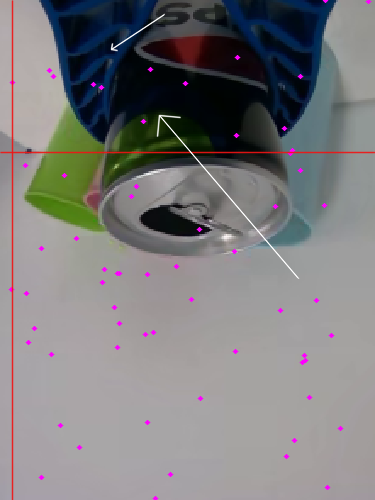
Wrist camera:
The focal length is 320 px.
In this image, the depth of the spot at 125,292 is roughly 54.4 cm.
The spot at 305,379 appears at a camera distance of 36.7 cm.
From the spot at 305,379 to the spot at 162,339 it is 20.5 cm.
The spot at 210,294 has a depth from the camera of 46.3 cm.
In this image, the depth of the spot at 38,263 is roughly 69.6 cm.
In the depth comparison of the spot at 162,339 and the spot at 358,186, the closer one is the spot at 358,186.
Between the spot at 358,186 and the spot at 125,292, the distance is 38.1 cm.
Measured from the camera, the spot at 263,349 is 40.1 cm away.
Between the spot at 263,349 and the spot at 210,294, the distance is 10.5 cm.
